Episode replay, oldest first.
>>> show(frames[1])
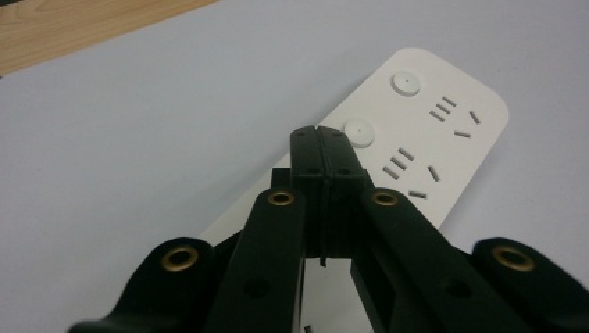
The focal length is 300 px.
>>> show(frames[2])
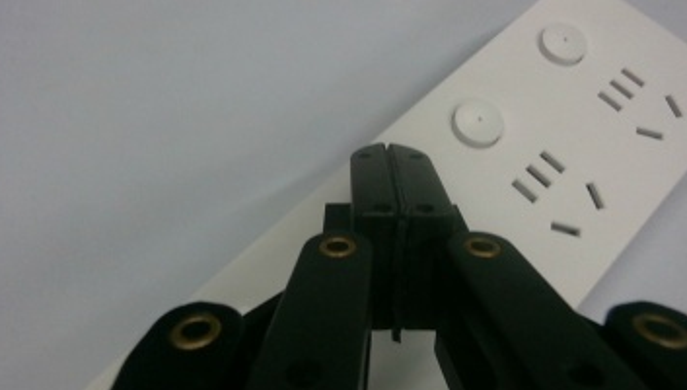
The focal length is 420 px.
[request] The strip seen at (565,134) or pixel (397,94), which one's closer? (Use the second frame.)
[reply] the strip seen at (565,134)
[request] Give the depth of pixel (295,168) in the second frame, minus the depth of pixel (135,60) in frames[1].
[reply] -44 mm
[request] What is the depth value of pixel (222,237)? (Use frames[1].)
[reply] about 112 mm
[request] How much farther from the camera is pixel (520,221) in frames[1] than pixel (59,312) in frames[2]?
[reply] 29 mm
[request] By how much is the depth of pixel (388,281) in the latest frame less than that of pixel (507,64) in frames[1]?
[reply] 134 mm
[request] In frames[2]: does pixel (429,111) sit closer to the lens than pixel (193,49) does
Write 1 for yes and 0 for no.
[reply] 1
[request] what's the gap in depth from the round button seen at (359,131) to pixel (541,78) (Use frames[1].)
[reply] about 74 mm
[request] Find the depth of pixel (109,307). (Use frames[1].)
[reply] about 129 mm
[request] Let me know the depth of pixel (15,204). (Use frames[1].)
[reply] about 147 mm
